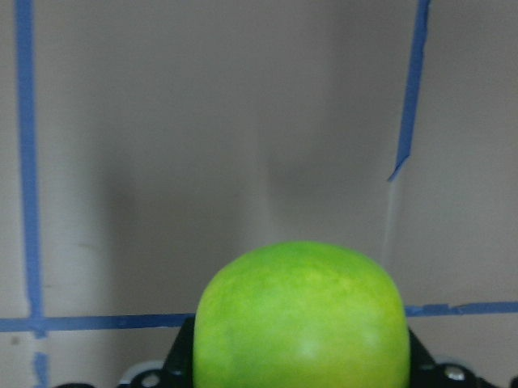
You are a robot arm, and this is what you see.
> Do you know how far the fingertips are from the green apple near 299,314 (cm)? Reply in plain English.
The Euclidean distance from the gripper fingertips to the green apple near 299,314 is 3.4 centimetres.
